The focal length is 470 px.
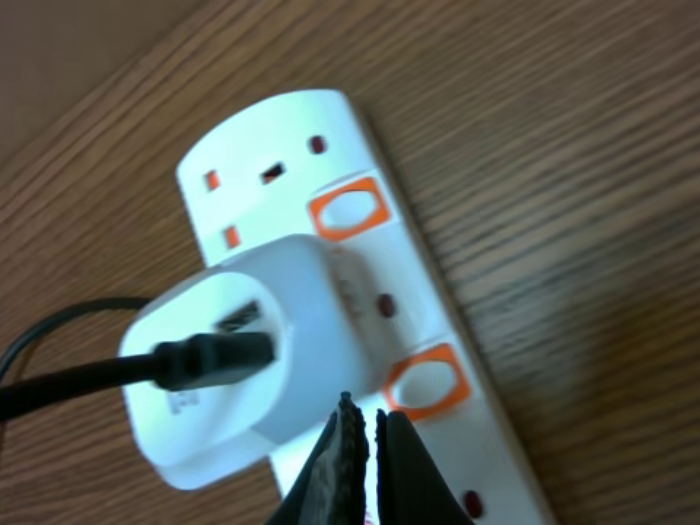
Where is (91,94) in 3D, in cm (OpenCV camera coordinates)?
(-12.5, -8.2, 23.6)

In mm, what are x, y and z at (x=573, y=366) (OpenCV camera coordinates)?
(64, 30, 131)

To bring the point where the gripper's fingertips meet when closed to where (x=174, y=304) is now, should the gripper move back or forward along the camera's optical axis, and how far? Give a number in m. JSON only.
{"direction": "forward", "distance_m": 0.024}

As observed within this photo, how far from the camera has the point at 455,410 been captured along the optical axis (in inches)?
4.83

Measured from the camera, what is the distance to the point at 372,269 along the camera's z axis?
13.4 centimetres

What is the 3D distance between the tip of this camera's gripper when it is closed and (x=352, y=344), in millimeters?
20

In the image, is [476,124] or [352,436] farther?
[476,124]

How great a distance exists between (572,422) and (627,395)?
17 mm

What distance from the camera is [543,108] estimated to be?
0.14m

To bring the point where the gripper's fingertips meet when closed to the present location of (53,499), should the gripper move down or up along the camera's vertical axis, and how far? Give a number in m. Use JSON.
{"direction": "down", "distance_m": 0.070}

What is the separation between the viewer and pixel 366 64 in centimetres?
17.2

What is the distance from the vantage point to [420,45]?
0.16 meters

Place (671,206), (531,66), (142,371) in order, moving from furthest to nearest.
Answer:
(531,66)
(671,206)
(142,371)

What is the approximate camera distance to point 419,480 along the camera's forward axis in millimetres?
64

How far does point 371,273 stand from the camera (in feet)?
0.44

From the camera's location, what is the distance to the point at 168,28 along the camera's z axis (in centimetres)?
21.9

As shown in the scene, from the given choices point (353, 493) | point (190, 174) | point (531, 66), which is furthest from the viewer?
point (190, 174)

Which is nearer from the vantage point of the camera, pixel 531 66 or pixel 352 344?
pixel 352 344

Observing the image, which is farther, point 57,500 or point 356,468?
point 57,500

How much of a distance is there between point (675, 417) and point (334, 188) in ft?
0.37

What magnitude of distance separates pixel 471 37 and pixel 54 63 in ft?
0.61

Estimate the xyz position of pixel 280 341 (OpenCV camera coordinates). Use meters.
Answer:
(-0.015, 0.017, 0.103)

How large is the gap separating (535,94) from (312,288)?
0.10 metres

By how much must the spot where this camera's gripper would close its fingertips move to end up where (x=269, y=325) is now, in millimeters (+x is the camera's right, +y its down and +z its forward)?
(-24, -21, 11)

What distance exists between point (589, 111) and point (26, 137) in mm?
264

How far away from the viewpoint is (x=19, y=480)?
0.23 m

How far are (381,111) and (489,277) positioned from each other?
70 mm
